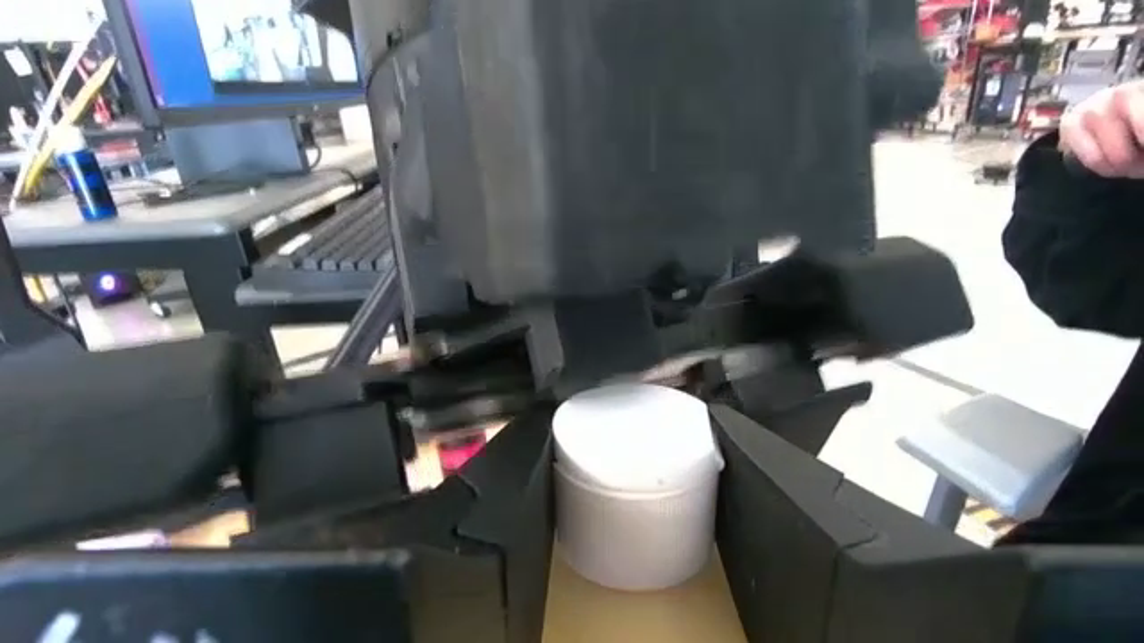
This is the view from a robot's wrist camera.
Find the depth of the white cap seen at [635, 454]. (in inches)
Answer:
3.4
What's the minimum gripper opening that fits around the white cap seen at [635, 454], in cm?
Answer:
2.4
